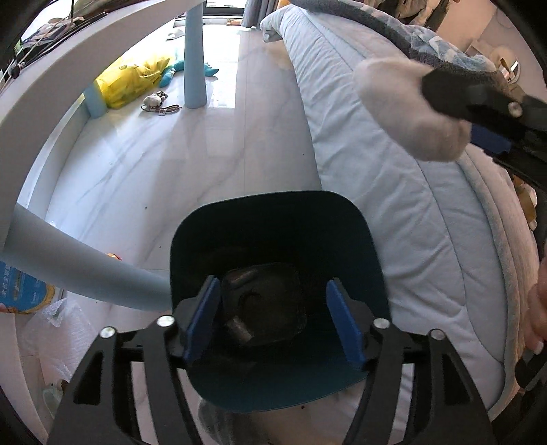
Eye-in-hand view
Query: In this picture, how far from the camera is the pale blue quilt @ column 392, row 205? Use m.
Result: around 0.206 m
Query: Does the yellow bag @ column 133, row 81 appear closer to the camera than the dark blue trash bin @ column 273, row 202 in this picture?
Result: no
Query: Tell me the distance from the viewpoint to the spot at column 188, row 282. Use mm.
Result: around 214 mm
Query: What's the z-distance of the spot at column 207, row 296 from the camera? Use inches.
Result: around 3.8 in
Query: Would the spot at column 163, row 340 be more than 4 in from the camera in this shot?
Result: no
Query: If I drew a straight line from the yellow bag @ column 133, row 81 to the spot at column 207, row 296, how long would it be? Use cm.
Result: around 92.4 cm
